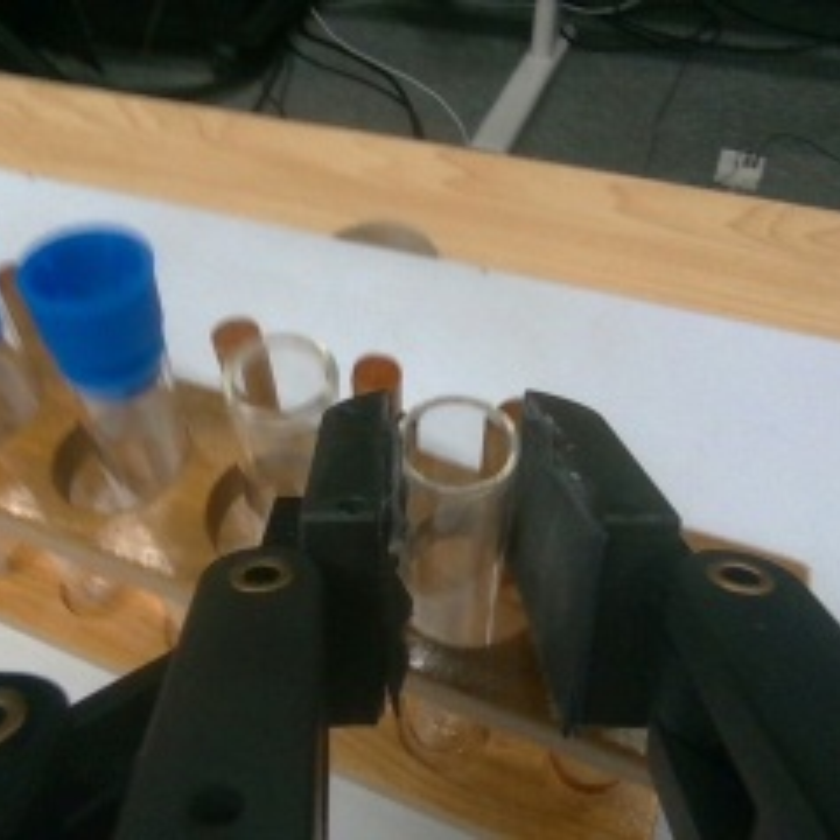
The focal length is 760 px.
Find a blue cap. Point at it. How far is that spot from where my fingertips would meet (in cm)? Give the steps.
Where the fingertips would meet: pixel (440, 463), depth ≈ 11.2 cm
Blue cap: pixel (85, 278), depth ≈ 9.4 cm
Ahead = object depth − fingertip depth = 9.4 − 11.2 = -1.8 cm
Right of the fingertips ≈ -4.5 cm
Down from the fingertips ≈ -2.4 cm
Distance = √(ahead² + right² + down²) = √((-1.8)² + (-4.5)² + (-2.4)²) = 5.4 cm
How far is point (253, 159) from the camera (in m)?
0.358
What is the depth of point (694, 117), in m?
1.412
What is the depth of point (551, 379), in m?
0.239
